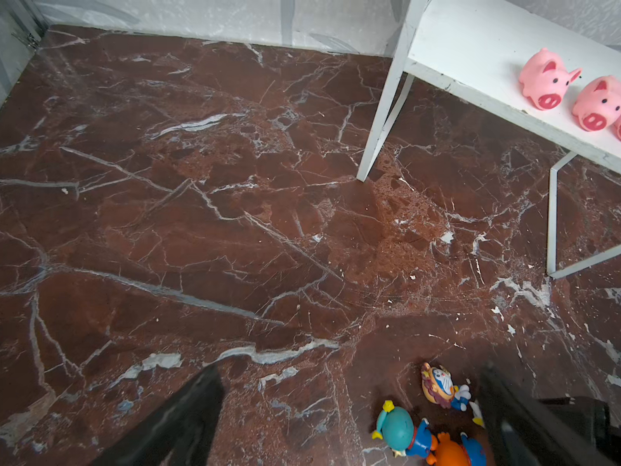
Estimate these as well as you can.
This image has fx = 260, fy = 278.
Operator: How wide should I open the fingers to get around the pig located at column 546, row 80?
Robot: Measured across, the pig located at column 546, row 80 comes to 3.9 cm.
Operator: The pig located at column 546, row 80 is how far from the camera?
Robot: From where the picture was taken, the pig located at column 546, row 80 is about 20.8 cm away.
